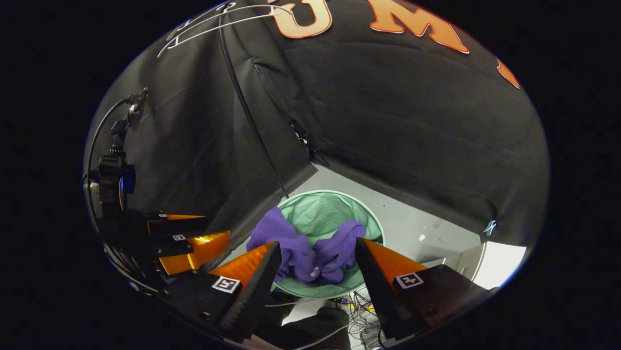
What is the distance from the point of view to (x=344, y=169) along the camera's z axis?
109.1cm

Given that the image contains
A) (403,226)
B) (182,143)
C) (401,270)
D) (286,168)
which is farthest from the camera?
(286,168)

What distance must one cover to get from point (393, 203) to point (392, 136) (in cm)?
48.9

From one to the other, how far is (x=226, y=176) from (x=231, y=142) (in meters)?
0.252

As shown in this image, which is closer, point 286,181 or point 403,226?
point 403,226

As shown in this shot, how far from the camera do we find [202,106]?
2.087 ft

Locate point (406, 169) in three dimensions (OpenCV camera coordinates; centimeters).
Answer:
(54.4, -3.9, 78.7)

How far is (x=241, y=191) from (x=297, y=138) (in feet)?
1.945

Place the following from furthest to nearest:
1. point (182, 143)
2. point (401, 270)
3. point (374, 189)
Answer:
point (374, 189)
point (182, 143)
point (401, 270)

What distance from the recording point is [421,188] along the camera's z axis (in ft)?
2.610

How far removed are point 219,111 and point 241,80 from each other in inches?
9.76

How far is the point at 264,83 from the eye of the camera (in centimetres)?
81.8

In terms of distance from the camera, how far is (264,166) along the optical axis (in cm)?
106.9

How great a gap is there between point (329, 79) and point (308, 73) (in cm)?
12.8

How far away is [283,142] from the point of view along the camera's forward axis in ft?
3.503

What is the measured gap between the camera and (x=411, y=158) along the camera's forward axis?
71.5 cm

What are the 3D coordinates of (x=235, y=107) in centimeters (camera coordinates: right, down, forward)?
(-44.1, -45.0, 78.2)

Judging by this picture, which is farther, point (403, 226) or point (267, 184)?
point (267, 184)

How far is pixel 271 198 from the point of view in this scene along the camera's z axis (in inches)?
44.49

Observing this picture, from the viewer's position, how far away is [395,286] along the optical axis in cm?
6.1

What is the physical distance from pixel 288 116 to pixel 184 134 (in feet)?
2.242

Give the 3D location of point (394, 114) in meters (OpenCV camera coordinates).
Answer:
(0.383, -0.320, 0.607)

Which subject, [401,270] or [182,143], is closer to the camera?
[401,270]
